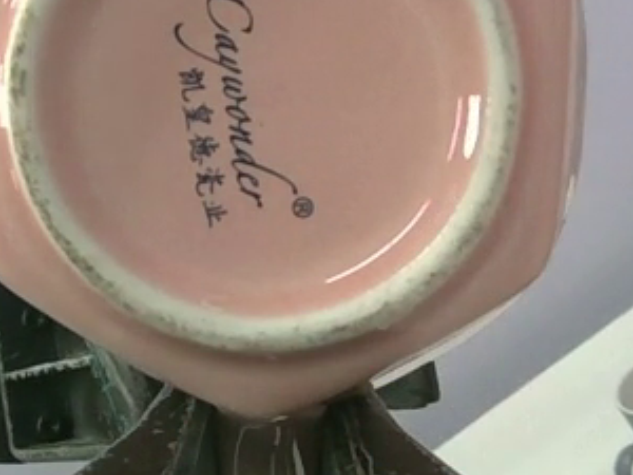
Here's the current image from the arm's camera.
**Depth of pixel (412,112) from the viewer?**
Somewhere near 3.5 inches.

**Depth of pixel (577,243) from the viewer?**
Somewhere near 35.3 inches.

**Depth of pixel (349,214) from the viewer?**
Somewhere near 3.5 inches.

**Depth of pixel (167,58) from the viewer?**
Somewhere near 3.5 inches.

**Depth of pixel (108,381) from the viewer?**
Somewhere near 8.9 inches.

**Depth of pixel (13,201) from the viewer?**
Somewhere near 3.4 inches.

